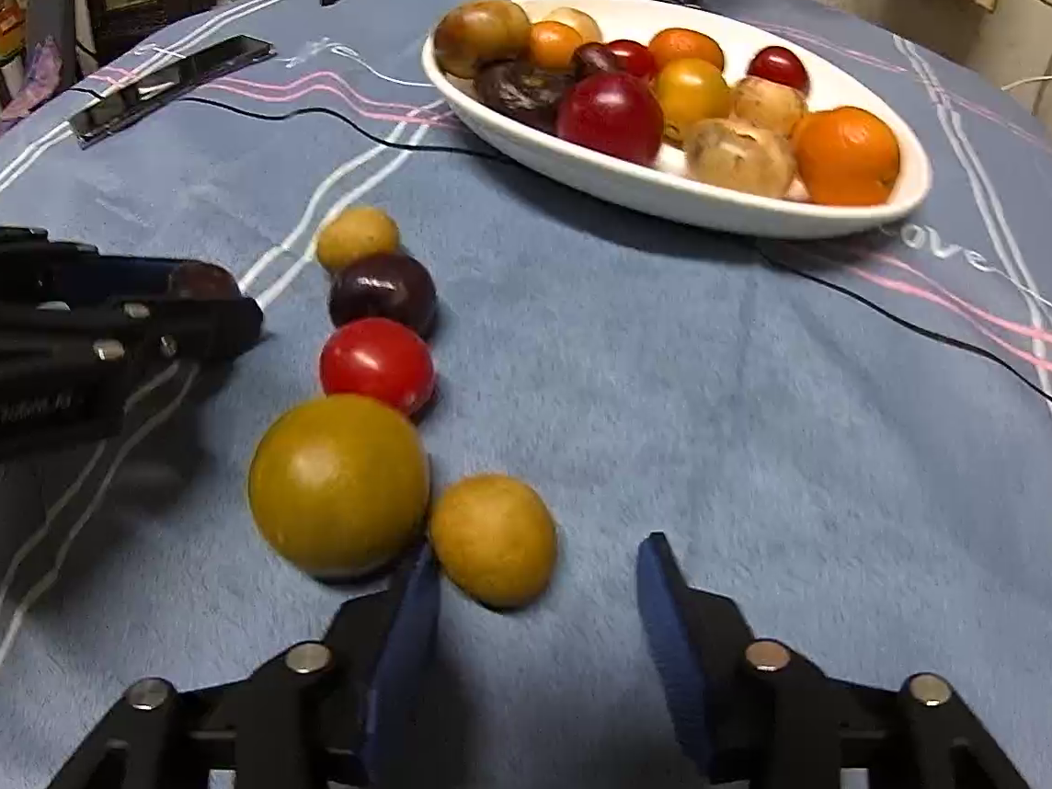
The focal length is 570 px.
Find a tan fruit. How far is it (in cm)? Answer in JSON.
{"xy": [493, 540], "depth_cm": 10.8}
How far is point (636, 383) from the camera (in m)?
0.158
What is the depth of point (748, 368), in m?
0.162
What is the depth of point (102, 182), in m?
0.222
